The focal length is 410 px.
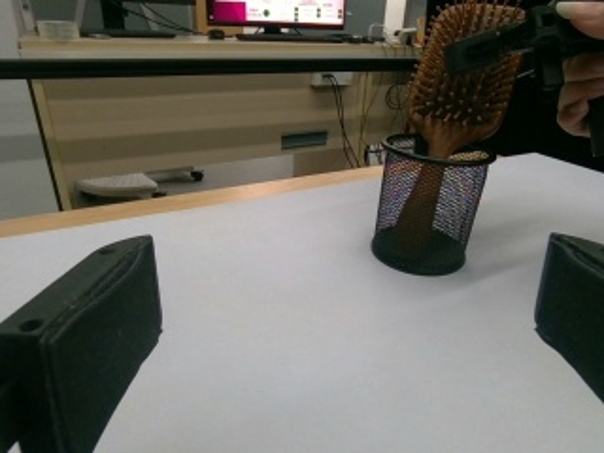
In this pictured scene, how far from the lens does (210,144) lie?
1464mm

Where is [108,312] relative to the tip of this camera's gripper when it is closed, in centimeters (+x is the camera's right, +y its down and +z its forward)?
(-4.5, 0.9, -4.0)

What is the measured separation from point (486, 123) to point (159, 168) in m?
1.27

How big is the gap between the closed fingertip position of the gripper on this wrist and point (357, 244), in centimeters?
26.6

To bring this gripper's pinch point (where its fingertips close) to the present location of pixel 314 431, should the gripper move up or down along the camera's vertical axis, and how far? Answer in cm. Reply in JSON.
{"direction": "down", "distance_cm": 9.3}

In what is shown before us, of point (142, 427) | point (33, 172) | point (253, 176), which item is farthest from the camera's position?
point (253, 176)

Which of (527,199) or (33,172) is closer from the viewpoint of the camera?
(527,199)

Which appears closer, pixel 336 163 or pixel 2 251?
pixel 2 251

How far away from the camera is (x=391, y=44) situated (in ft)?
4.96

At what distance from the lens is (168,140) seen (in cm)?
138.9

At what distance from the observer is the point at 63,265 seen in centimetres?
32.4

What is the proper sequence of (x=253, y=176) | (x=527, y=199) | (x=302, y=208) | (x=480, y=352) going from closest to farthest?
(x=480, y=352), (x=302, y=208), (x=527, y=199), (x=253, y=176)

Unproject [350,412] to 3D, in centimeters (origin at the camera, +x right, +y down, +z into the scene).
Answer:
(2.5, 9.5, 20.9)

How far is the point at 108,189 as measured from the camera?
5.857 ft

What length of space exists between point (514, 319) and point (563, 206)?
0.882ft

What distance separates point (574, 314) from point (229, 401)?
0.18 metres

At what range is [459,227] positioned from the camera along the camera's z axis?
32.0cm

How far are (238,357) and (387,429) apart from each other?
9.2 cm

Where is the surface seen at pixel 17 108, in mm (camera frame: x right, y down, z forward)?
(-790, -328, 1123)

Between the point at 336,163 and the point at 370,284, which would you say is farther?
the point at 336,163

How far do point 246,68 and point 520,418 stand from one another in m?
1.08

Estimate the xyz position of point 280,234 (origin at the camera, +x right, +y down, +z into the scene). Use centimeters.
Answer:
(-2.1, 0.8, 38.8)

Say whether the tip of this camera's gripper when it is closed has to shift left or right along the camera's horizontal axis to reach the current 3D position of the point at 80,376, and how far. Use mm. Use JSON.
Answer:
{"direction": "left", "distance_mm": 45}

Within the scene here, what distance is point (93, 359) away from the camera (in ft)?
0.22

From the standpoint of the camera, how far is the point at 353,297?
11.87 inches

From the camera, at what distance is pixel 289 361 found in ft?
0.79

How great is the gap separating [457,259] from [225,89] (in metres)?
1.24
